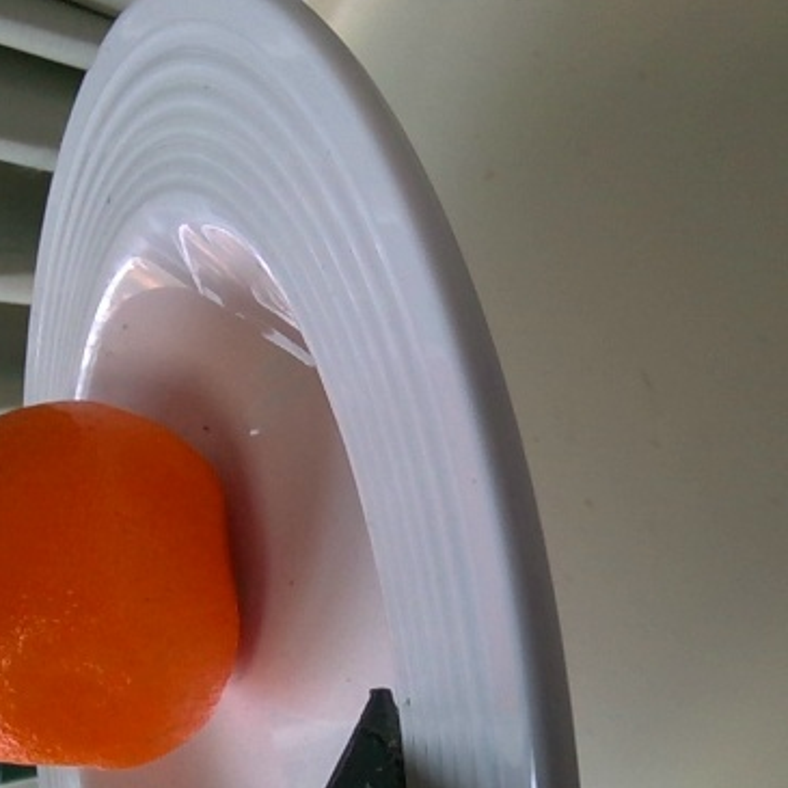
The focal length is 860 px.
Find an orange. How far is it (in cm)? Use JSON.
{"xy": [78, 581], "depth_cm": 14.3}
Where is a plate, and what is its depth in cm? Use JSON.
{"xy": [255, 337], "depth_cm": 14.7}
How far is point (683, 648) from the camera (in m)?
0.161
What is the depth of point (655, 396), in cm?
16.6
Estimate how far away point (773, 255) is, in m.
0.145
